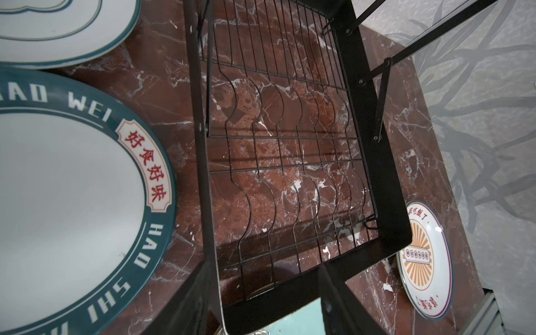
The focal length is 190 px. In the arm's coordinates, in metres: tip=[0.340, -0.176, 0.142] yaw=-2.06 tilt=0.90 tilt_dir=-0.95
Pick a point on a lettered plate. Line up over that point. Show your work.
Lettered plate: at (88, 203)
Going straight down, the gripper lands at: (208, 250)
Offset right in the picture: about -0.107 m
Offset up in the picture: about 0.041 m
Picture right, in the arm's axes = (cos(yaw), sin(yaw)) = (cos(-2.06), sin(-2.06)) = (-0.470, -0.883)
Picture up, in the arm's axes = (-sin(yaw), cos(yaw)) = (0.883, -0.470)
Move = offset right * picture right + offset up * picture up = -0.107 * (-0.470, -0.883) + 0.041 * (0.883, -0.470) = (0.086, 0.075) m
New position = tip + move = (0.340, -0.176) + (0.086, 0.075) = (0.426, -0.101) m
Length of the move = sqrt(0.086^2 + 0.075^2) = 0.114 m
Lined up to begin with (within 0.02 m)? 0.114 >= 0.02, so no
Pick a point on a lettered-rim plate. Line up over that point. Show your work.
Lettered-rim plate: at (82, 318)
Going straight down, the gripper lands at: (208, 250)
Offset right in the picture: about -0.091 m
Offset up in the picture: about -0.038 m
Picture right, in the arm's axes = (cos(yaw), sin(yaw)) = (cos(-2.06), sin(-2.06)) = (-0.470, -0.883)
Picture up, in the arm's axes = (-sin(yaw), cos(yaw)) = (0.883, -0.470)
Move = offset right * picture right + offset up * picture up = -0.091 * (-0.470, -0.883) + (-0.038) * (0.883, -0.470) = (0.009, 0.098) m
New position = tip + move = (0.340, -0.176) + (0.009, 0.098) = (0.349, -0.078) m
Length of the move = sqrt(0.009^2 + 0.098^2) = 0.098 m
Lined up to begin with (within 0.02 m)? 0.098 >= 0.02, so no
